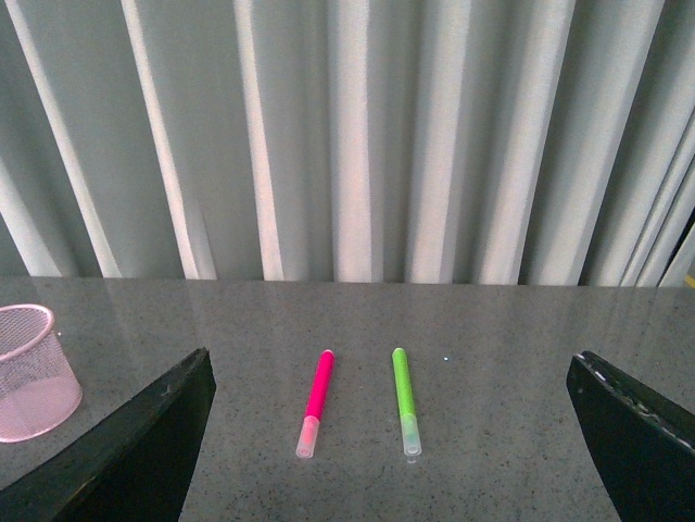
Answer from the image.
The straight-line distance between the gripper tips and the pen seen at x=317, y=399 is 0.355 m.
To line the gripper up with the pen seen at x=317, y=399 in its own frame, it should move 0.039 m left and 0.264 m down.
